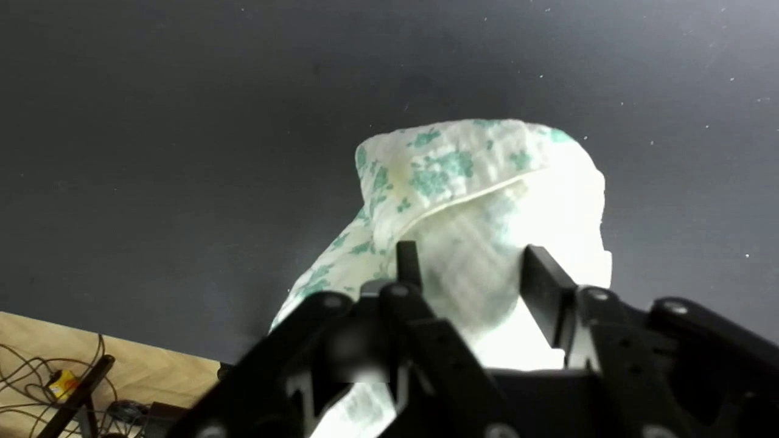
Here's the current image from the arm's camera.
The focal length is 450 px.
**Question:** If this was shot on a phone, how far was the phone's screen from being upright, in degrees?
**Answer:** 57

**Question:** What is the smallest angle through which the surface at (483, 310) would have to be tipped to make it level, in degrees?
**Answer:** 33

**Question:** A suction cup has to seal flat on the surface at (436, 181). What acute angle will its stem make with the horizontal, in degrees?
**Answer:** 31

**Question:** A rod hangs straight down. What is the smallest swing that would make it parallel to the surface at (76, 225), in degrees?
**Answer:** 90

